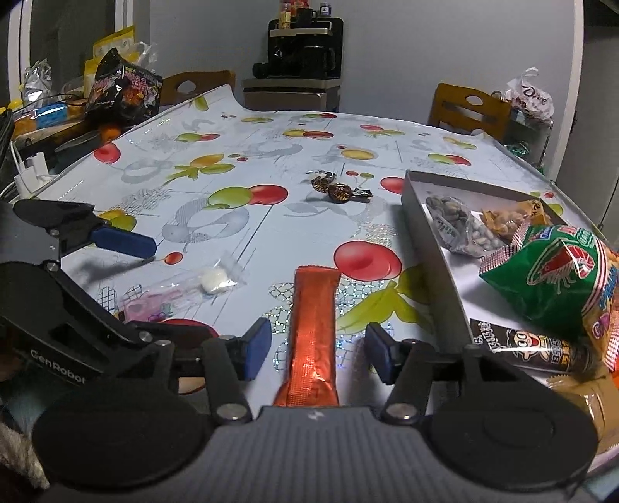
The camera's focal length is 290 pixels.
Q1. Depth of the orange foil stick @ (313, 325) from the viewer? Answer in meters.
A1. 0.156 meters.

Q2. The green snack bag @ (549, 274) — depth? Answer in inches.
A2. 5.9 inches.

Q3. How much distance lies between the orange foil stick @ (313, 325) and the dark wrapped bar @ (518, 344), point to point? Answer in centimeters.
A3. 13.1 centimeters.

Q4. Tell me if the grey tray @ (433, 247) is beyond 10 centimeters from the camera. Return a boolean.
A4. True

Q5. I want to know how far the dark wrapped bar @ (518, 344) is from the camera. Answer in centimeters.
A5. 14.4 centimeters.

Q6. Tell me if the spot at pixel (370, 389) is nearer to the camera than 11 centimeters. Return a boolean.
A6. False

